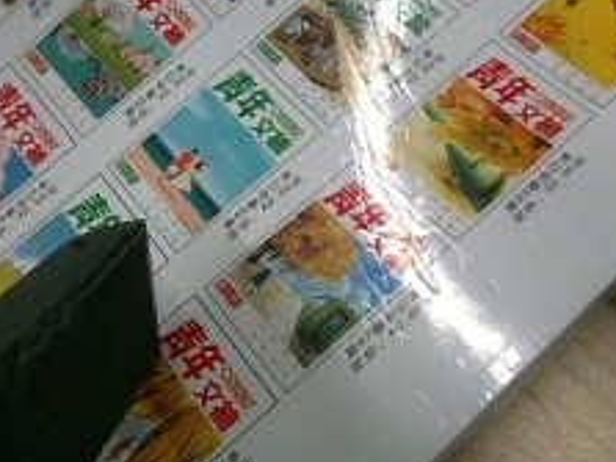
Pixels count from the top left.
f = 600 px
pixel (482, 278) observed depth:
92 millimetres
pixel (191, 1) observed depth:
134 millimetres
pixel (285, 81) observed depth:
120 millimetres
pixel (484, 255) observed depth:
94 millimetres
